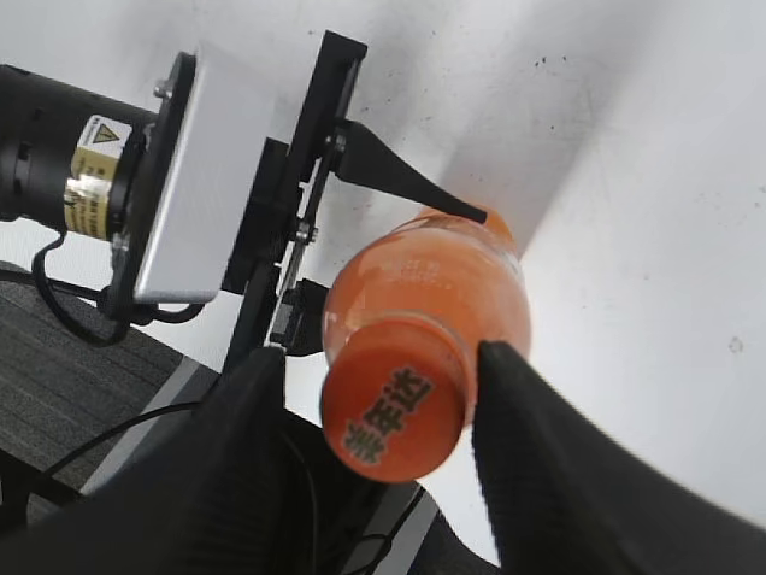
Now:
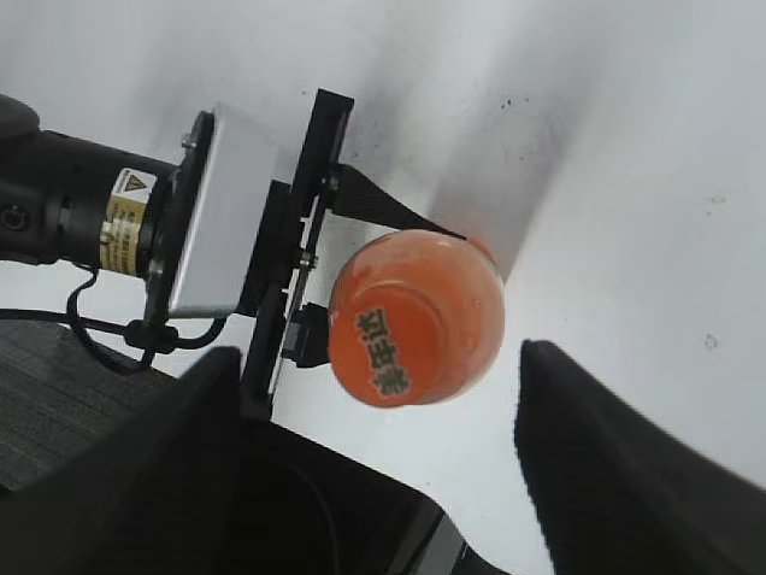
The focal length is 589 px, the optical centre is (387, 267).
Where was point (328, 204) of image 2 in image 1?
[332, 166]
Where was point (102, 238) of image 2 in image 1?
[67, 197]
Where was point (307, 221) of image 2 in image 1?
[306, 187]
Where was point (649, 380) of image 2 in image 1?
[669, 379]
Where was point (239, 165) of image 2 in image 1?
[224, 127]
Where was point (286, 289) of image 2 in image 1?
[278, 263]
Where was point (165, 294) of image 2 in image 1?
[131, 276]
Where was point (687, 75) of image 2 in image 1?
[749, 43]
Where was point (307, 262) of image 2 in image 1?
[305, 234]
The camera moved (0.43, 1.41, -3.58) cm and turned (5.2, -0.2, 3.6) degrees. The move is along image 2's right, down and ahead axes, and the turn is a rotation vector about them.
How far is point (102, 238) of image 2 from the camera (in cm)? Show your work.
In image 1: (67, 197)
Lens distortion: small
Without the rotation = (67, 197) rotated by (-5.2, 0.2, -3.6) degrees = (69, 271)
Shift in x = 69 - 102 = -33 px
Pixels from centre = 69 - 387 = -318 px
Depth = (focal length * move right - pixels from centre * move ahead) / shift = (589 * 0.43 - (-318) * (-3.58)) / (-33) = (253.27 - 1138.44) / (-33) = -885.17 / (-33) = 26.8 cm
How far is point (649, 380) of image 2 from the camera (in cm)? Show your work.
In image 1: (669, 379)
Lens distortion: small
Without the rotation = (669, 379) rotated by (-5.2, 0.2, -3.6) degrees = (686, 417)
Shift in x = 686 - 649 = 37 px
Pixels from centre = 686 - 387 = 299 px
Depth = (focal length * move right - pixels from centre * move ahead) / shift = (589 * 0.43 - 299 * (-3.58)) / 37 = (253.27 - (-1070.42)) / 37 = 1323.69 / 37 = 35.8 cm
